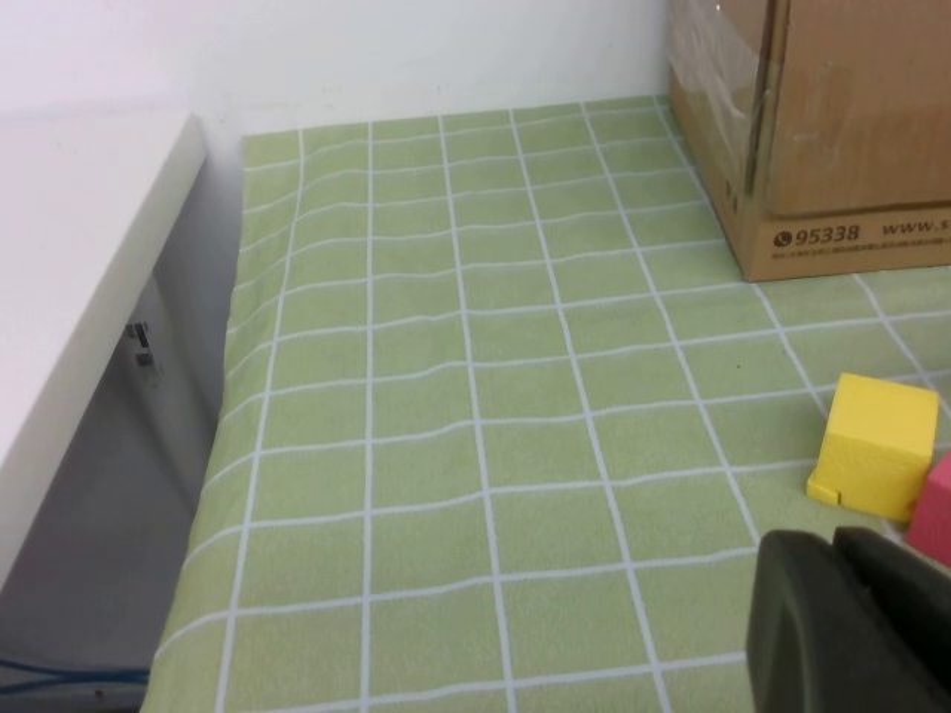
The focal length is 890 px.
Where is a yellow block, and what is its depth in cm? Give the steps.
Pixel: (877, 464)
Edge pixels: (858, 509), (896, 383)
Size in the image = sqrt((896 - 858)**2 + (509 - 383)**2) = 132 px
Physical size ~ 4.9 cm
Depth = focal length * physical size / size in the image = 890 * 4.9 / 132 = 33.0 cm
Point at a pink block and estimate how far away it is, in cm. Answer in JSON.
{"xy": [933, 508], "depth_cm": 30.8}
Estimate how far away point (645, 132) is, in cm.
57.9
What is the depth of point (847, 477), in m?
0.33
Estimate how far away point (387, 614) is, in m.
0.32
